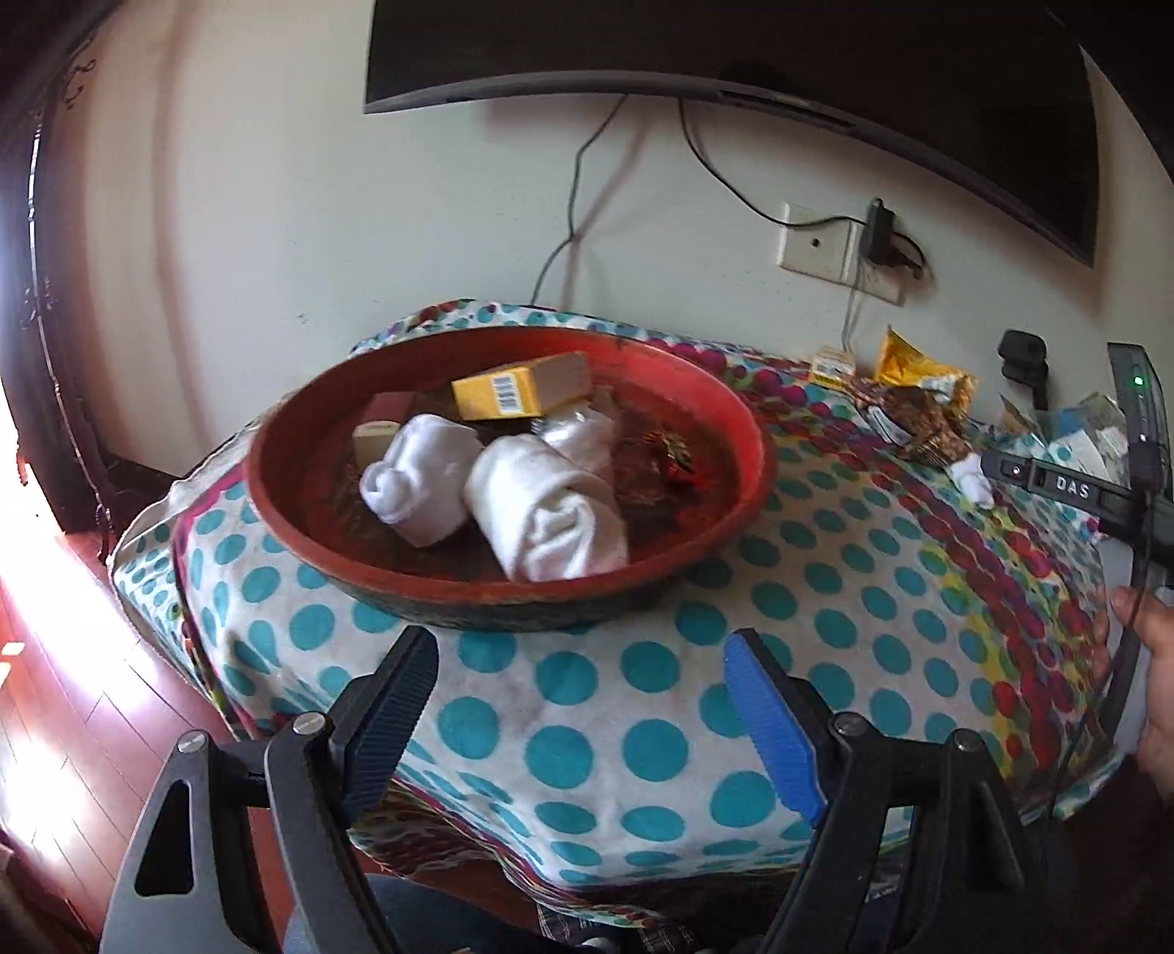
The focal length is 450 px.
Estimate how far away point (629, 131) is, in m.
0.394
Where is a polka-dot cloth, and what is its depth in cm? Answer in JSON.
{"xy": [596, 753], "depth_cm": 14.0}
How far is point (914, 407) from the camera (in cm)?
28.5
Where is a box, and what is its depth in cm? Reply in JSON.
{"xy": [523, 389], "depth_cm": 25.8}
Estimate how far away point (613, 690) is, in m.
0.161
